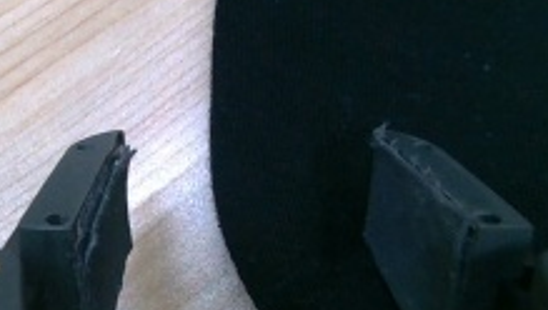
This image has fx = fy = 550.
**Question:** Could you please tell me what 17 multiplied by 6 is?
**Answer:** 102

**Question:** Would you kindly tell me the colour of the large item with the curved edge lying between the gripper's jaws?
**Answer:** Black

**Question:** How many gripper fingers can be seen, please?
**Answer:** Two

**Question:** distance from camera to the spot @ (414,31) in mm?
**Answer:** 125 mm.

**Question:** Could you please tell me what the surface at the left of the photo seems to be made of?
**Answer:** Wood, or a wood-look material

